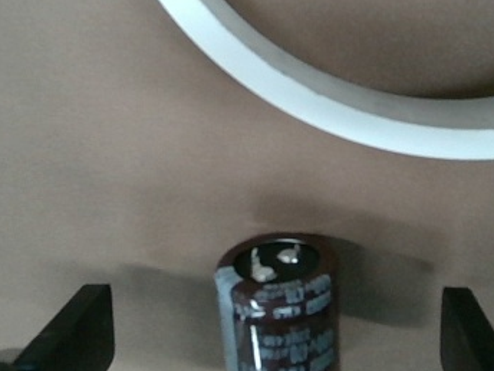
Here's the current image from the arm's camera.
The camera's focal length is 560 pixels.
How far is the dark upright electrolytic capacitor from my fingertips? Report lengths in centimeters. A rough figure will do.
4cm
